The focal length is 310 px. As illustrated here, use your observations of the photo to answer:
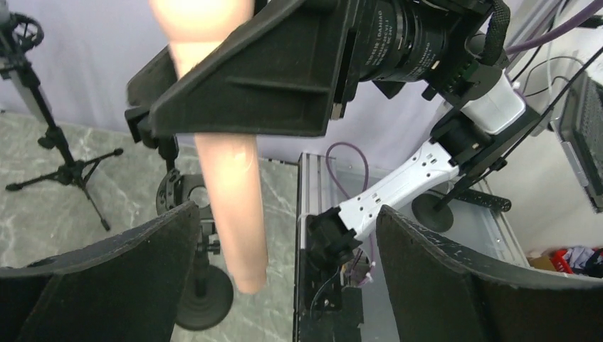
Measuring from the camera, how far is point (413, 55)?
204mm

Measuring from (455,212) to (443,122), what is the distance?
1.382 ft

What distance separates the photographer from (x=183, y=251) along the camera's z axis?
0.411 feet

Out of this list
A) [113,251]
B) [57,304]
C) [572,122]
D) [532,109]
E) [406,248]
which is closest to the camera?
[57,304]

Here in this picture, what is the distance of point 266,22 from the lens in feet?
0.408

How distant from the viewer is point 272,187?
71.5 centimetres

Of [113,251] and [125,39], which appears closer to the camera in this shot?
[113,251]

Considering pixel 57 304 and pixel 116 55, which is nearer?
pixel 57 304

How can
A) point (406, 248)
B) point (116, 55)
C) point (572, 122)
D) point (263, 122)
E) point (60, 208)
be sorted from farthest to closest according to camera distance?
point (116, 55)
point (60, 208)
point (572, 122)
point (263, 122)
point (406, 248)

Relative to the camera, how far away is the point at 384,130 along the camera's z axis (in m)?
0.748

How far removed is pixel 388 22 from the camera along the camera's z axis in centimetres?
17.7

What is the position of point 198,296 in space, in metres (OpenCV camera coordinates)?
(-0.170, 0.207, 0.505)

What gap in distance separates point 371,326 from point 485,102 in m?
0.424

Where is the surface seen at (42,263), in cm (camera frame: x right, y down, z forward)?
(-6.6, 2.4, 7.7)

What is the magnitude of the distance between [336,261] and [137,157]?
483 mm

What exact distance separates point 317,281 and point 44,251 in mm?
472

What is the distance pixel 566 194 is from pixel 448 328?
60.91 inches

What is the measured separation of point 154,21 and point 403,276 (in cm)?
61.9

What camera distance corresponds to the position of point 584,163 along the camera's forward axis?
46.1cm

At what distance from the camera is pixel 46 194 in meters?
0.568

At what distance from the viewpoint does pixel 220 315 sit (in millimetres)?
500

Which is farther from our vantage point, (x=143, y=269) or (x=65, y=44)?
(x=65, y=44)

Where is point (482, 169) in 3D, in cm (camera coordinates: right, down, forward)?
(28.3, -0.2, 47.9)
